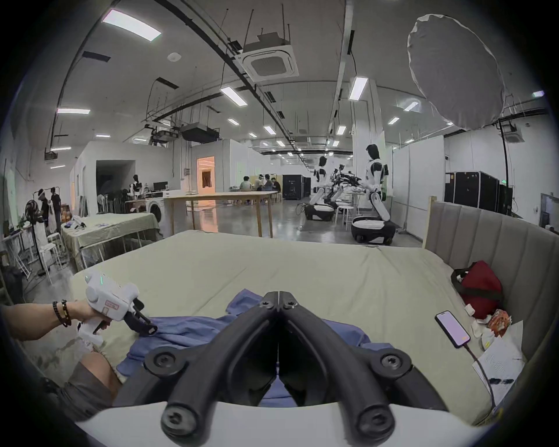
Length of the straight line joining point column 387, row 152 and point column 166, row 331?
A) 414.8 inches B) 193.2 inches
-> B
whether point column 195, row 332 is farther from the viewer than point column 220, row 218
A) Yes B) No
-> B
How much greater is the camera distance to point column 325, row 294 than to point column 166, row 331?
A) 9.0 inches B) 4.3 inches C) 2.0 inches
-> A
